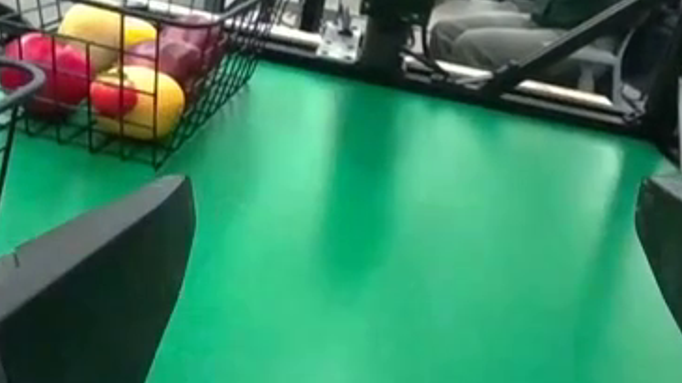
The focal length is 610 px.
State whether the produce at column 137, row 98 appears left or right of the gripper.

Left

How far must I push the gripper forward so the fingertips line up with the produce at column 137, row 98?

~33.3 centimetres

